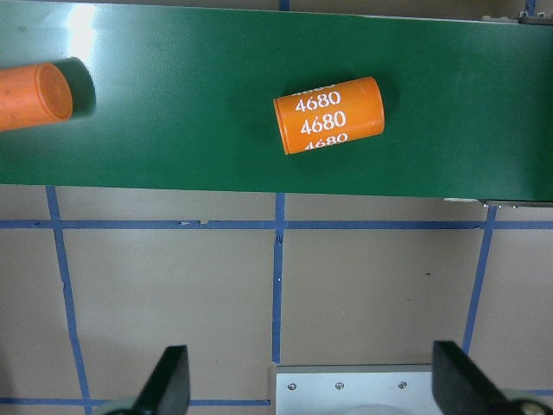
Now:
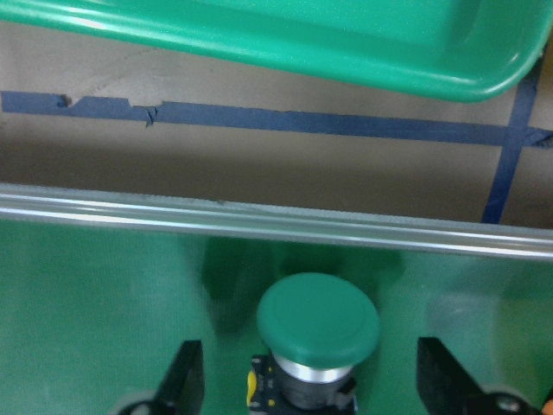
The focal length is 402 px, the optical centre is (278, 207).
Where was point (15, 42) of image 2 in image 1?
out of view
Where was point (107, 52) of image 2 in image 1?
out of view
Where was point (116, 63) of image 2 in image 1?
out of view
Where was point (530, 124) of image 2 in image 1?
out of view
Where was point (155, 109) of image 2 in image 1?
out of view
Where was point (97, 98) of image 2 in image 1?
out of view
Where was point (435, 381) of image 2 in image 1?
on the gripper
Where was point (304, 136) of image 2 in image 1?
out of view
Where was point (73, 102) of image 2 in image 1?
out of view
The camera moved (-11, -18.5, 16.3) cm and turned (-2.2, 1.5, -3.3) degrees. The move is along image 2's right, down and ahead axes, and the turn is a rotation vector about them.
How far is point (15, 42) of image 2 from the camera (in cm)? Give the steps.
Same point in image 1: out of view, so can't triangulate
Estimated depth: about 17.9 cm
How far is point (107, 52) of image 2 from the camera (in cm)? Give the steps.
Same point in image 1: out of view, so can't triangulate
Estimated depth: about 18.2 cm
